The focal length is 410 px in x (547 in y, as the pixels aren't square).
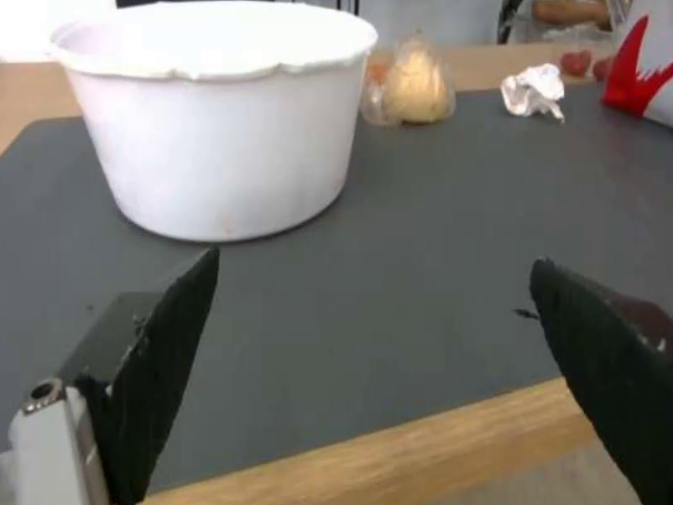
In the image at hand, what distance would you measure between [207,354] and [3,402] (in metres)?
0.090

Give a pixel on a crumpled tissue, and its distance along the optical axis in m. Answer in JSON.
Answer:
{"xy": [534, 91], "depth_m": 0.475}

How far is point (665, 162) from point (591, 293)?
16.04 inches

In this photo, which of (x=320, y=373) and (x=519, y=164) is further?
(x=519, y=164)

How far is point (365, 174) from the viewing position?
36.4cm

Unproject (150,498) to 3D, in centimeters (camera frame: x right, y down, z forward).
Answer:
(-7.2, 7.2, 15.6)

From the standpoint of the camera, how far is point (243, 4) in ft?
1.328

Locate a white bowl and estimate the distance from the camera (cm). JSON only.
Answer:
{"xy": [216, 111], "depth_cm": 22.8}

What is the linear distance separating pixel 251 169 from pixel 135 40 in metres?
0.195

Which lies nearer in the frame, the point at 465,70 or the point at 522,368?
the point at 522,368

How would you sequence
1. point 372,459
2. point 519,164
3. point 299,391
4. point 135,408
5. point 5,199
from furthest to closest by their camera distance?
point 519,164 > point 5,199 > point 299,391 > point 372,459 > point 135,408

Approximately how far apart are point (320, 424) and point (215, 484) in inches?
1.87

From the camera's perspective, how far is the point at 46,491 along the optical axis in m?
0.062

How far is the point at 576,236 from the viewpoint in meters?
0.299

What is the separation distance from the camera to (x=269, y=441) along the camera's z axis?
174mm

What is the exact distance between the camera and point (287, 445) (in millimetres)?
173

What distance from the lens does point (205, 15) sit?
39.8 centimetres

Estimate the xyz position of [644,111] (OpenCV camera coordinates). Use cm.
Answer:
(37.8, -12.9, 49.7)

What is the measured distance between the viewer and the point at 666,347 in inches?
3.26

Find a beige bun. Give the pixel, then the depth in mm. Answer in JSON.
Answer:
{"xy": [414, 83], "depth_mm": 446}
